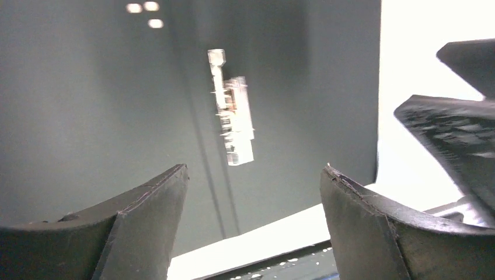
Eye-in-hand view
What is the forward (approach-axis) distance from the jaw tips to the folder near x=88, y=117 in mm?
91 millimeters.
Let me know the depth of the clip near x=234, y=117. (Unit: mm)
Approximately 290 millimeters.
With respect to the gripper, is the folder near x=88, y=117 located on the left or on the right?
The answer is left.
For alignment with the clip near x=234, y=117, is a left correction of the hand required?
yes
